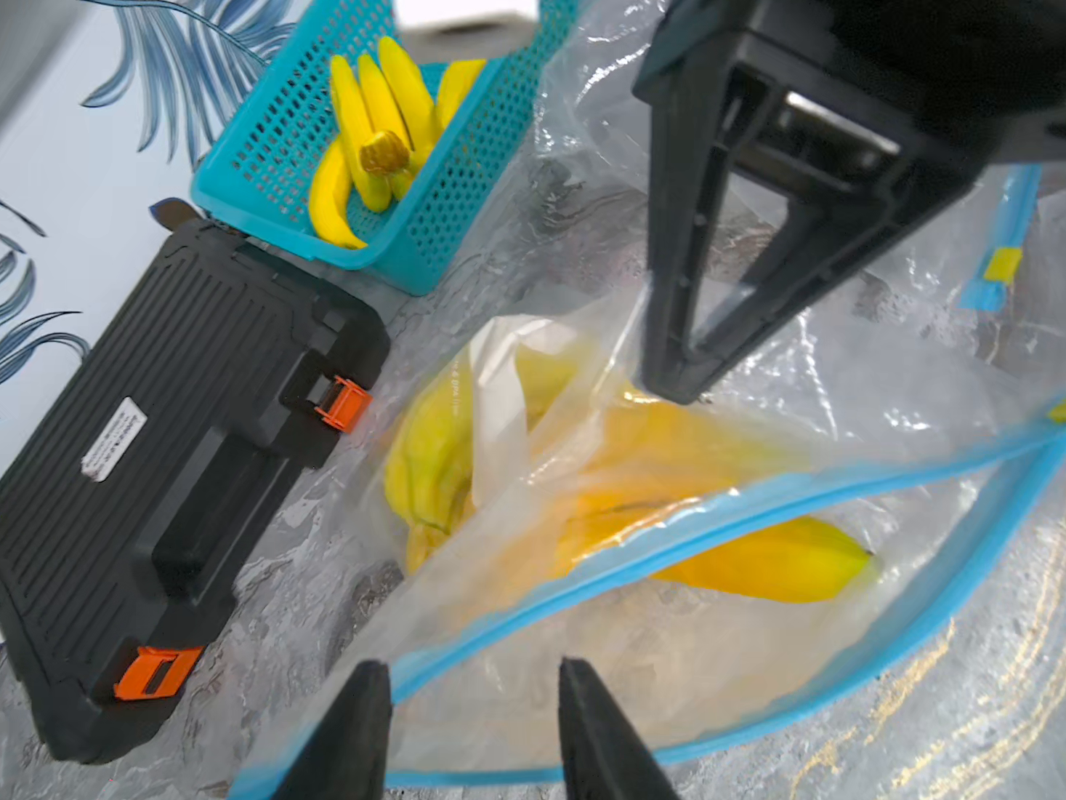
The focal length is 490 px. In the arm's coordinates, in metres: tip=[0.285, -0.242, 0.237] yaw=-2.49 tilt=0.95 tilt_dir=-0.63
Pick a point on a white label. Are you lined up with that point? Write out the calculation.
White label: pixel (128, 420)
Spot straight below the gripper: (619, 660)
Offset right in the picture ≈ -0.367 m
Offset up in the picture ≈ 0.172 m
Picture right, in the arm's axes = (cos(yaw), sin(yaw)) = (cos(-2.49), sin(-2.49)) = (-0.795, -0.606)
Picture up, in the arm's axes = (-sin(yaw), cos(yaw)) = (0.606, -0.795)
Move = offset right × picture right + offset up × picture up = -0.367 × (-0.795, -0.606) + 0.172 × (0.606, -0.795) = (0.396, 0.086) m
Goal = tip + move = (0.285, -0.242) + (0.396, 0.086) = (0.681, -0.156) m
Distance to move = √(0.396² + 0.086²) = 0.405 m
Lined up (within 0.02 m)? 0.405 ≥ 0.02, so no
